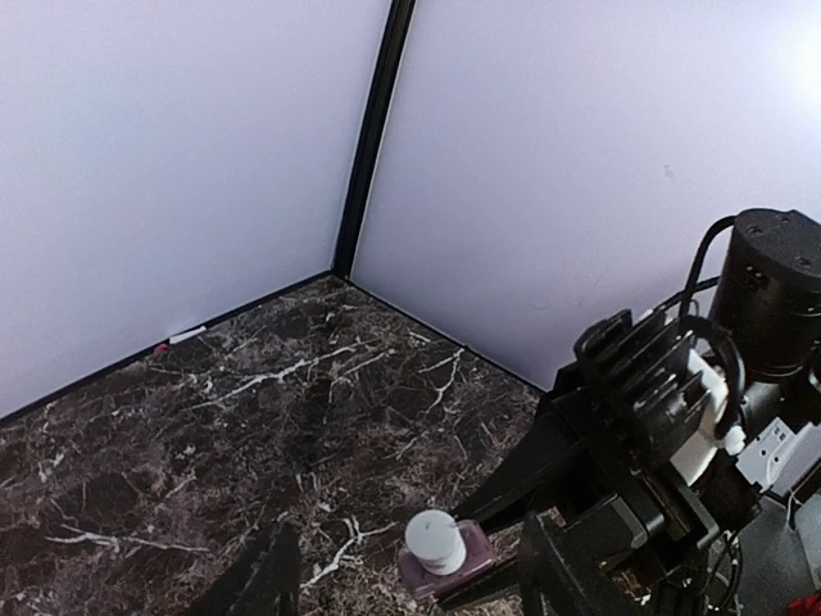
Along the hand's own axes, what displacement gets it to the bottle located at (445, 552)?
Right 1.1 cm, down 2.6 cm, forward 1.5 cm
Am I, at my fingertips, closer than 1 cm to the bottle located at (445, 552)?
No
